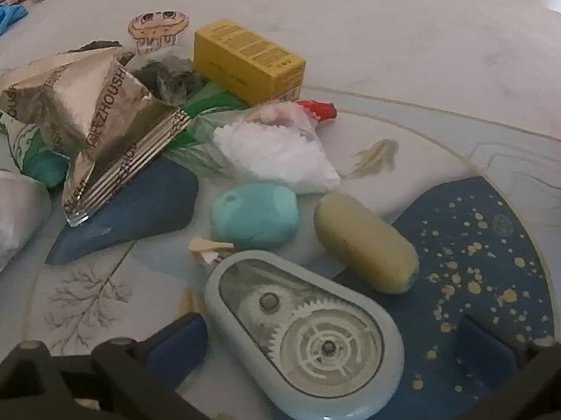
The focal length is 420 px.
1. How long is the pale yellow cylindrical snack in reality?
2.0 in
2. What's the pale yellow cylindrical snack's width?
0.9 in
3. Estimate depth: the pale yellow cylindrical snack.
6.4 in
